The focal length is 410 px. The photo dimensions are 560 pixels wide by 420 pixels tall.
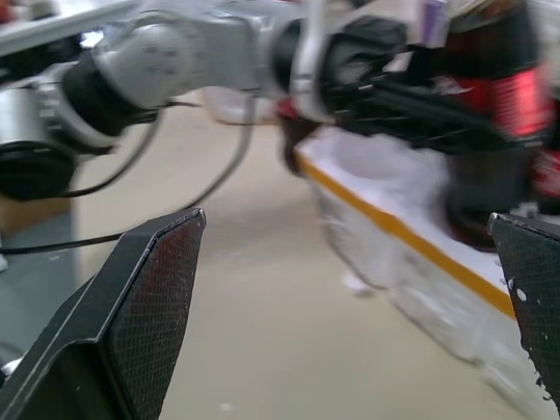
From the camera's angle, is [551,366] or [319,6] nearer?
[551,366]

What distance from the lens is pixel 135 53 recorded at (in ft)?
0.84

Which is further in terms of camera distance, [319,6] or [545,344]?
[319,6]

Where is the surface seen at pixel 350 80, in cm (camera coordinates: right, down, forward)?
(3.9, -7.1, 22.2)

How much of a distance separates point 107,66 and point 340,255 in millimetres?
227

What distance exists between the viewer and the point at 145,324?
0.225 ft

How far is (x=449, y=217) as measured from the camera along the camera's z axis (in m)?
0.24

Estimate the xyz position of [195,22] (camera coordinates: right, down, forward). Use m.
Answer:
(-0.052, -0.116, 0.249)

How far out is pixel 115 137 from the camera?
0.30 metres

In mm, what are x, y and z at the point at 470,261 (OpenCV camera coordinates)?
(103, 28, 219)

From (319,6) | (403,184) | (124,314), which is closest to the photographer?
(124,314)

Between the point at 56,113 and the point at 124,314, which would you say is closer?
the point at 124,314

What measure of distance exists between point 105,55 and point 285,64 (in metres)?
0.12

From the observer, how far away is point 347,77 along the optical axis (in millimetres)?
222

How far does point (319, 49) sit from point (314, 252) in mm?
192

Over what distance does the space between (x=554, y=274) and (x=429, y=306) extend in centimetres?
19.8

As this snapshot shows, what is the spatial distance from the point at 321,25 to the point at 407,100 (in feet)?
0.20

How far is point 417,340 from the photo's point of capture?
29.3cm

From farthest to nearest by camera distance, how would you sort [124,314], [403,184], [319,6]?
1. [403,184]
2. [319,6]
3. [124,314]

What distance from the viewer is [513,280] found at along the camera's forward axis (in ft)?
0.30

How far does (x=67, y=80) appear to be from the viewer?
0.913ft

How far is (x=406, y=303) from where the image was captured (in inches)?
11.19

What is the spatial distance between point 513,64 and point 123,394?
20.4 centimetres
